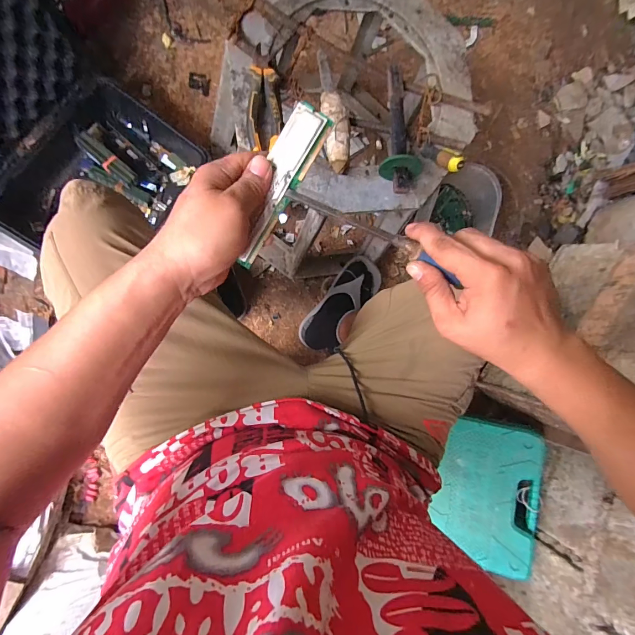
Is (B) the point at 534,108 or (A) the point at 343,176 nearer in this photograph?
(A) the point at 343,176

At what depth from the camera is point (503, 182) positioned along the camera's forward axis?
2.757 feet

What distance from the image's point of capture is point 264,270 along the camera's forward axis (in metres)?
0.879

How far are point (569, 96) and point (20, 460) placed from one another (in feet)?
4.852

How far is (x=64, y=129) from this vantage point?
0.710m

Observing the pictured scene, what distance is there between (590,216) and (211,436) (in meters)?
1.302

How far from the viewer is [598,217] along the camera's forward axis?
1097 millimetres

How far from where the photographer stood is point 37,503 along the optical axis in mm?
241

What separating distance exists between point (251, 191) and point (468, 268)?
0.166 metres

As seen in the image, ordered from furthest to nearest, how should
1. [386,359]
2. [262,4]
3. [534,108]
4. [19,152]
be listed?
[534,108]
[19,152]
[262,4]
[386,359]

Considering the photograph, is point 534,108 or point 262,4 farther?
point 534,108

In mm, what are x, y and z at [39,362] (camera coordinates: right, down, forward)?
(-178, 29, 223)

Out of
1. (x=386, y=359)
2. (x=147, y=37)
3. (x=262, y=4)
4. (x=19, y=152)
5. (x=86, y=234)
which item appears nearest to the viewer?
(x=86, y=234)

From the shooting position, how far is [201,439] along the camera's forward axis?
36.9cm

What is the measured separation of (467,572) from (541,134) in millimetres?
1196

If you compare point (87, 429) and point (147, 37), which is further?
point (147, 37)

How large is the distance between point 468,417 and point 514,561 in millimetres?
325

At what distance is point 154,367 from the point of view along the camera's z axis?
380 millimetres

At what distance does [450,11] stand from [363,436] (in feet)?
4.068

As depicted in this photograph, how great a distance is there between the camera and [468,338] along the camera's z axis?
265 millimetres

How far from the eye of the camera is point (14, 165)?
26.02 inches

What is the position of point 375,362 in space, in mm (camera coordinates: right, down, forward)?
(73, 57, 443)

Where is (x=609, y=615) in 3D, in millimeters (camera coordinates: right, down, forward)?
(572, 583, 683)
